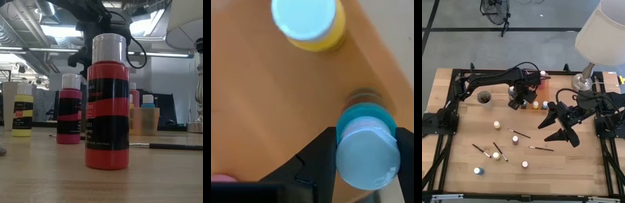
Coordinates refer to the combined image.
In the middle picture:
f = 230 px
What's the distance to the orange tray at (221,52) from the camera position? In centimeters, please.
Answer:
~21.2 centimeters.
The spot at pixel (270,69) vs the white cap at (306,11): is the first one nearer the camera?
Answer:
No.
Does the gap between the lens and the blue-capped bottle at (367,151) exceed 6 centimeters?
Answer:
Yes.
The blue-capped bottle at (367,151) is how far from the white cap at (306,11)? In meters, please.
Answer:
~0.062 meters.
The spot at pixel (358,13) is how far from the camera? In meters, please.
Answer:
~0.185 meters.
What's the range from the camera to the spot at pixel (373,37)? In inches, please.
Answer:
~7.3 inches.
